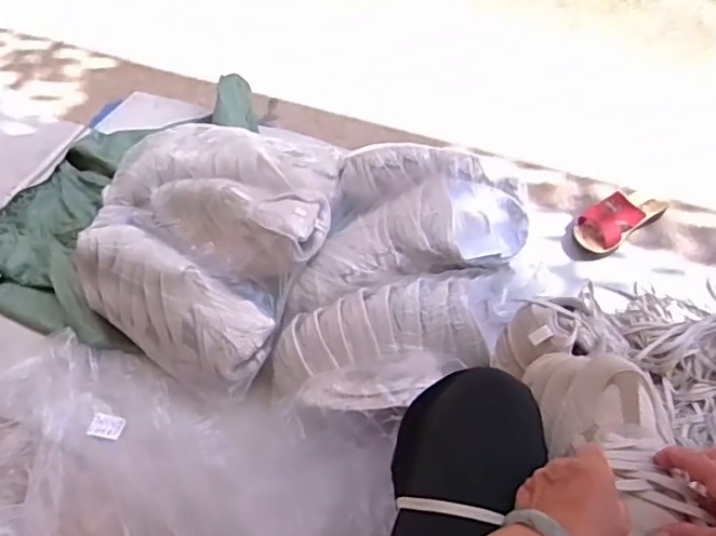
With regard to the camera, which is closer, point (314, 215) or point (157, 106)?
point (314, 215)

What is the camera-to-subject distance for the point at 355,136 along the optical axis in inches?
56.97

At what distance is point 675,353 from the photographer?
41.54 inches

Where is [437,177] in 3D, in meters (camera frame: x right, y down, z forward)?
(0.141, -0.160, 1.119)

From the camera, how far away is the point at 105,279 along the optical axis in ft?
3.250

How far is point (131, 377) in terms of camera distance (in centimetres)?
101.0

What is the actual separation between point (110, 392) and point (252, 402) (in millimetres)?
230

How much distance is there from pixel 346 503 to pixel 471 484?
31.1cm

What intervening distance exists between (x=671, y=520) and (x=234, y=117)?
3.444 feet

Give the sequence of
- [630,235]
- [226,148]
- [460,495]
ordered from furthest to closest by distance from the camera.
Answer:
[630,235] → [226,148] → [460,495]

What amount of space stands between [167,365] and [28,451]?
0.243 metres

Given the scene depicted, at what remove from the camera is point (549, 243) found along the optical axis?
1254 mm

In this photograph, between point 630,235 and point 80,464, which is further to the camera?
point 630,235

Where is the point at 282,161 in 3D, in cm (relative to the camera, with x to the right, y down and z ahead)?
(-13.3, -18.9, 111.6)

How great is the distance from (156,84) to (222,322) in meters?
0.824

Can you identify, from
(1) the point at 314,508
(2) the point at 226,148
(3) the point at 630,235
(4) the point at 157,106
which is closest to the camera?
(1) the point at 314,508

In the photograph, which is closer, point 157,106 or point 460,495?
point 460,495

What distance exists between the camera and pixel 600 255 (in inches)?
48.11

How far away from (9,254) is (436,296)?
2.551 feet

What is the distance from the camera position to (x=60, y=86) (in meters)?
1.517

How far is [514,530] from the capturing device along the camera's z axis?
16.30 inches

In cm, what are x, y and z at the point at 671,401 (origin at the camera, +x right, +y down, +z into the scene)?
(51.2, 21.8, 103.0)

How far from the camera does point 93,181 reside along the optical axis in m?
1.268
